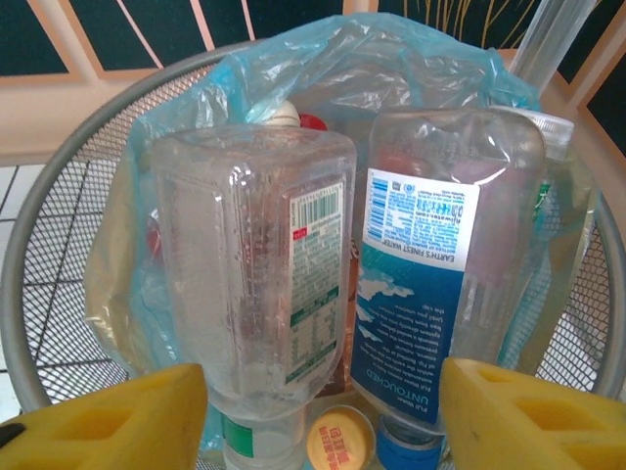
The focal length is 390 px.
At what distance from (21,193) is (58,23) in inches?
9.17

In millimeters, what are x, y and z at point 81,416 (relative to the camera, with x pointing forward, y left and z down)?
(69, 42, 32)

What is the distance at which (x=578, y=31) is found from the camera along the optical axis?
46.9 cm

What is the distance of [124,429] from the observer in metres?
0.063

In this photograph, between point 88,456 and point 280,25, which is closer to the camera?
point 88,456

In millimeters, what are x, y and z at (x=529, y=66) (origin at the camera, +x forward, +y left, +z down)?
(531, -301, -240)

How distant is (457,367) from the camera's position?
3.27 inches

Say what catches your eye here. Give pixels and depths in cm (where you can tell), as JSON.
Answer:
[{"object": "green-and-white label", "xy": [315, 284]}, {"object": "bin", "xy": [59, 255], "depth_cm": 47.8}]

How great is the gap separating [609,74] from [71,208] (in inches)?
26.98

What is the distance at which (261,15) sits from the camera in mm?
458

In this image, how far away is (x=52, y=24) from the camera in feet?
1.449

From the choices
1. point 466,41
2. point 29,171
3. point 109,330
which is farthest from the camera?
point 29,171

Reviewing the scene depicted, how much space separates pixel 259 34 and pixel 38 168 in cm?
37.2

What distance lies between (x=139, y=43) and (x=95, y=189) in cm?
20.3

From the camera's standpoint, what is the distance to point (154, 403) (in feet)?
0.231

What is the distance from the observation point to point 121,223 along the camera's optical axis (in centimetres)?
16.8

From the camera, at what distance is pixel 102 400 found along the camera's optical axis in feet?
0.236

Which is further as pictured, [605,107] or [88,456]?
[605,107]
